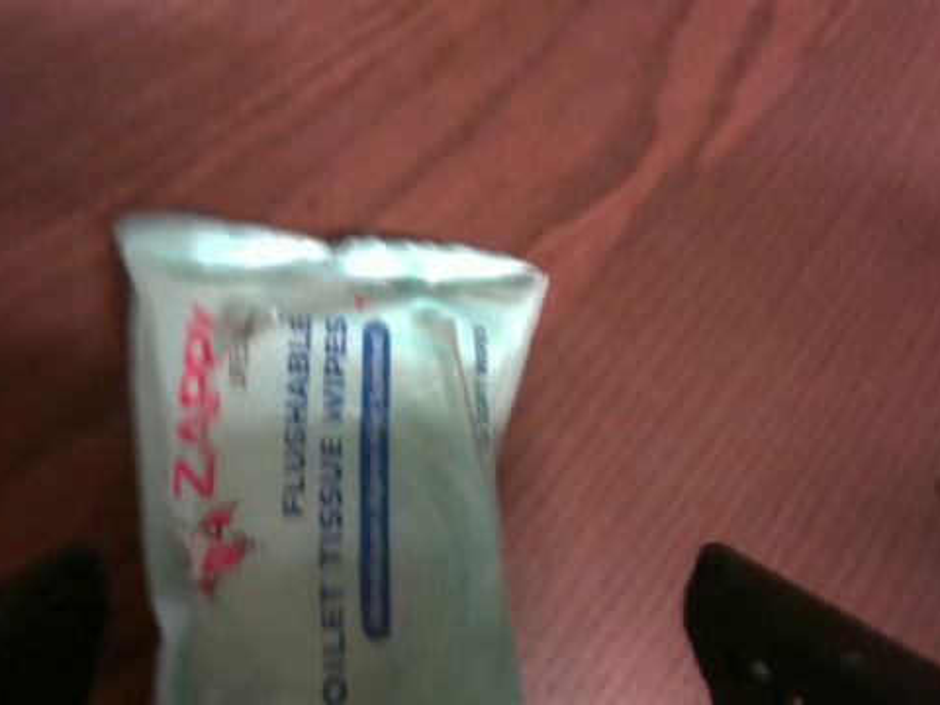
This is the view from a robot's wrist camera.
Which vertical way does the arm shift, in its camera's picture, to aim straight at the packet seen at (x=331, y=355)? -> Needs to go up.
So how far away from us is the packet in this picture? (in centimeters) No need to be exact. -> Close to 10 centimeters.
